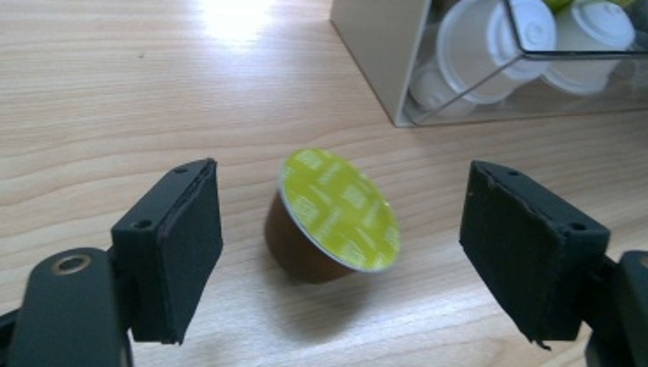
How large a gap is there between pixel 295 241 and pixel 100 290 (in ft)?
0.230

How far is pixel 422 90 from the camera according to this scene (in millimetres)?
210

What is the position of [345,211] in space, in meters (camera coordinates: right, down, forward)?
(0.007, 0.010, 0.136)

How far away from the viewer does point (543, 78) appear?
0.195 meters

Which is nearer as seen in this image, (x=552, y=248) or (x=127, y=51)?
(x=552, y=248)

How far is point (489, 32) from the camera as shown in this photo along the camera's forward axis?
162 mm

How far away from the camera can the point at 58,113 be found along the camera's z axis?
7.30 inches

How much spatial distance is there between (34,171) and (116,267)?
0.424ft

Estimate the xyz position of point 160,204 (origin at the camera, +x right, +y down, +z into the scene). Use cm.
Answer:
(-3.3, 0.4, 7.7)

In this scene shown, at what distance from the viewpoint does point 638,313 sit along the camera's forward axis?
0.186 feet

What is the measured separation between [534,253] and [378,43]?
7.32 inches

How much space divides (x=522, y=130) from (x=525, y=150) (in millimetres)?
18

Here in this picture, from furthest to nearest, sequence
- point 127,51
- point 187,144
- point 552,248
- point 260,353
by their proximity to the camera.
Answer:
point 127,51, point 187,144, point 260,353, point 552,248

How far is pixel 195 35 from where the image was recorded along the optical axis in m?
0.249

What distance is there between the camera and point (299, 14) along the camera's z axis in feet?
0.956

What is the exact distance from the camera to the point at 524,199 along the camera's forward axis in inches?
3.23

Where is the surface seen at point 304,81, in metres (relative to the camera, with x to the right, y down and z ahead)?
(-0.012, -0.063, 0.239)

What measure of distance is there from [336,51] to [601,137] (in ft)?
0.629

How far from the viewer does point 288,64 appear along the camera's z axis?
24.8 cm

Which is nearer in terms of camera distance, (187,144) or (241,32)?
(187,144)

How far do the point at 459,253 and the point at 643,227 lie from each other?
121 mm

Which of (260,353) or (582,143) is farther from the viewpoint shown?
(582,143)

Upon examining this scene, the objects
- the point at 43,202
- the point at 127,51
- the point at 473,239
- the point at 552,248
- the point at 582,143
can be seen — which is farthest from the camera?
the point at 582,143
